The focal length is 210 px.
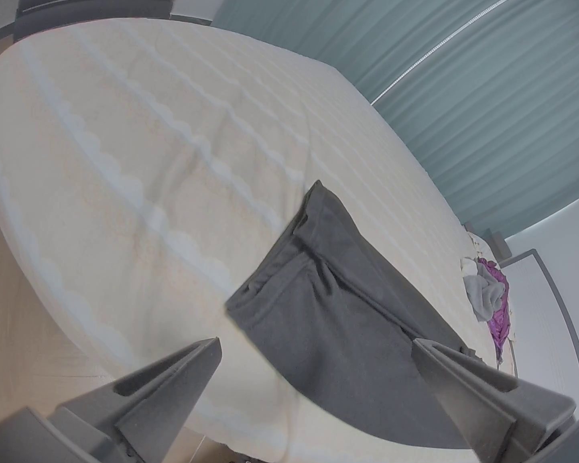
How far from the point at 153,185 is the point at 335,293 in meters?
0.163

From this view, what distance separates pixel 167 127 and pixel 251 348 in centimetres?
19.6

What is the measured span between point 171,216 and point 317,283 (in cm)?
12.0

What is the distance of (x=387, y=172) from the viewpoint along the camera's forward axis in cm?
49.7

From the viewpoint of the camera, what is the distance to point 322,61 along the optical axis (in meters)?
1.312

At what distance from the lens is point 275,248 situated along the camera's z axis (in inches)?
6.80

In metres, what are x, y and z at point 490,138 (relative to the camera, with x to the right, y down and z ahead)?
(1.449, -0.726, 1.034)

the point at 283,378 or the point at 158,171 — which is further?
the point at 158,171

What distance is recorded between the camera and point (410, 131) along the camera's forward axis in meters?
1.323

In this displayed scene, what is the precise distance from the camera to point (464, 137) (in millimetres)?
1144

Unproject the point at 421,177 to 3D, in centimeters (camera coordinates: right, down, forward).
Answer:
(62.7, -27.1, 86.8)

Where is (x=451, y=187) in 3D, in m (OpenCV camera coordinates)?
(1.317, -0.389, 1.390)

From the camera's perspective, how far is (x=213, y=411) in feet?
0.317

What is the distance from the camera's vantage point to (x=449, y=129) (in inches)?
46.35

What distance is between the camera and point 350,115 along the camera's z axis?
57.4 cm

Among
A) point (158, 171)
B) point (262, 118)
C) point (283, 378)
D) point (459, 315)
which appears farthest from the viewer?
point (459, 315)

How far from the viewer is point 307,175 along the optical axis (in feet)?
0.853

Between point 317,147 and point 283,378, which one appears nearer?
point 283,378

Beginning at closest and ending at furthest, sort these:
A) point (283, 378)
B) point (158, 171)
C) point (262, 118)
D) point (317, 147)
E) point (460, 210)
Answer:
1. point (283, 378)
2. point (158, 171)
3. point (262, 118)
4. point (317, 147)
5. point (460, 210)

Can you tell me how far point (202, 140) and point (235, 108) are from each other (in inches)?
3.63

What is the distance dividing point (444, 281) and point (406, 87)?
4.773ft

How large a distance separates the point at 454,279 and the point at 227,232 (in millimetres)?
606

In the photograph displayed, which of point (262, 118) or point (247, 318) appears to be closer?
point (247, 318)
